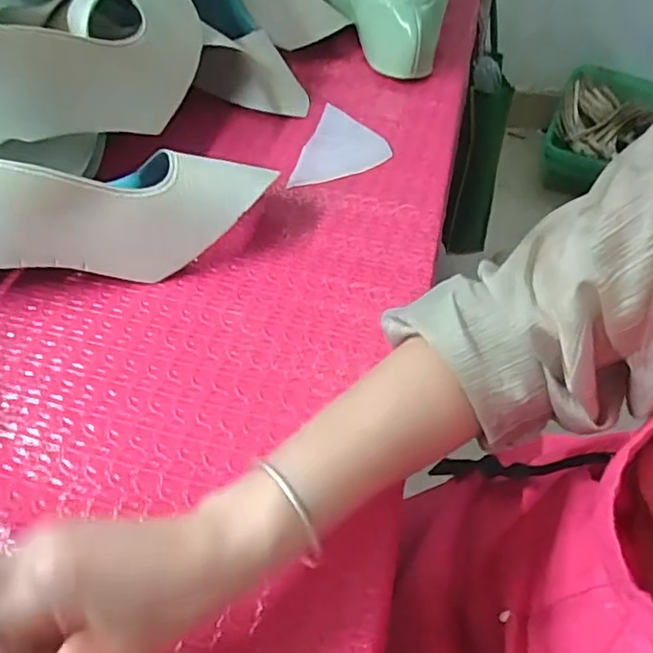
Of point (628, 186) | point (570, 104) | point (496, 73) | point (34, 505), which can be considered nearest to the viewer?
point (628, 186)

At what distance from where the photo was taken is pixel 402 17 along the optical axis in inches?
24.35

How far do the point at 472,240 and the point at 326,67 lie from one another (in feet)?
2.559

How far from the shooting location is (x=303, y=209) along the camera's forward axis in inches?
20.63

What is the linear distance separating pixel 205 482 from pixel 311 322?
13.9 centimetres

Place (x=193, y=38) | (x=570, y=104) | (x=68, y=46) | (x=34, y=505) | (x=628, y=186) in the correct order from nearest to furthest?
(x=628, y=186), (x=34, y=505), (x=68, y=46), (x=193, y=38), (x=570, y=104)

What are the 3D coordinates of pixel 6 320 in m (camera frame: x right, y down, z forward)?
(-0.236, -0.004, 0.445)

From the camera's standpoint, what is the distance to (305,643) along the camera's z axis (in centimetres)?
29.6

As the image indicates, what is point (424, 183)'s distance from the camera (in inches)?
21.63

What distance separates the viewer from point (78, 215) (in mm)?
428

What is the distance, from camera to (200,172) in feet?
1.530

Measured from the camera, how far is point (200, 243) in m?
0.469

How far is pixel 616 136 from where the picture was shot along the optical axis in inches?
66.70

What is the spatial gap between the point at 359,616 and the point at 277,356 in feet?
0.588

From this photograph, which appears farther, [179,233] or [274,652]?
[179,233]

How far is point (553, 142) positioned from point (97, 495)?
1658mm

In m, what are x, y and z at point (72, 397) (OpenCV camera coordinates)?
(-0.168, 0.047, 0.398)

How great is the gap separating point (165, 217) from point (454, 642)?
40.1cm

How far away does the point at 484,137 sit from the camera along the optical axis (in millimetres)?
1157

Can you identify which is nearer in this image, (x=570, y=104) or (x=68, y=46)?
(x=68, y=46)

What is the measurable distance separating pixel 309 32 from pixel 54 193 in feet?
1.594

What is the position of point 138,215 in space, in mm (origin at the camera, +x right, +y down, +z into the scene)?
(-138, -82, 443)
